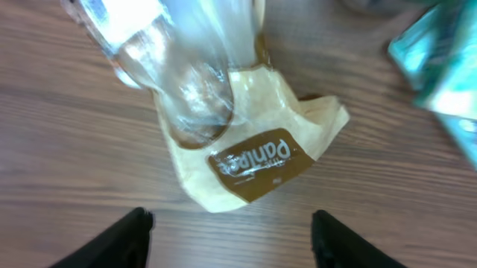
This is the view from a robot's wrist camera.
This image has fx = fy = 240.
> Determine if the end effector, advanced 10 cm along its pointing direction, would still be short of the snack bag at column 247, row 135.
no
> Which direction and how far sideways to align the fingertips with the snack bag at column 247, row 135?
right by 0.7 cm
